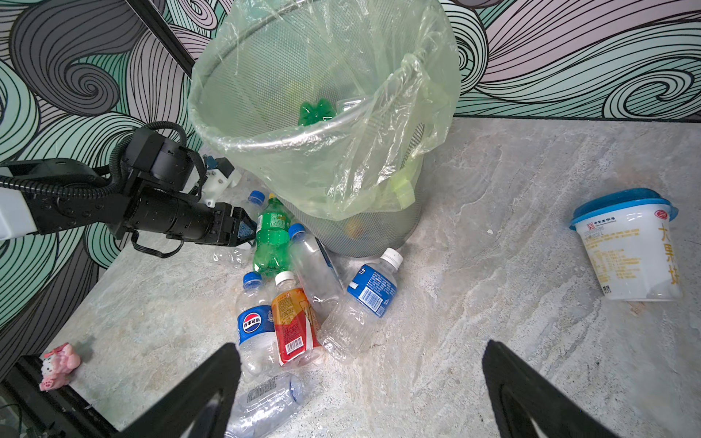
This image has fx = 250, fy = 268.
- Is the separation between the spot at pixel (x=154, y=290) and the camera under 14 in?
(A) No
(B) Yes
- (A) No
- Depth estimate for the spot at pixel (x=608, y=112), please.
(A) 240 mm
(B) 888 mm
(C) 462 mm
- (C) 462 mm
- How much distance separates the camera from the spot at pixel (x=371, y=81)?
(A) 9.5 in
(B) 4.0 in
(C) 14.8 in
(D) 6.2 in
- (C) 14.8 in
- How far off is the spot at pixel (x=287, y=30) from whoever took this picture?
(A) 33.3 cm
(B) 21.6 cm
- (A) 33.3 cm
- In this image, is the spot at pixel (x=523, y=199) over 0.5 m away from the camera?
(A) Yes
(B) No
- (B) No
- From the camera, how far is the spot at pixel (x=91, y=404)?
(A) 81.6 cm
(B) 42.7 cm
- (B) 42.7 cm
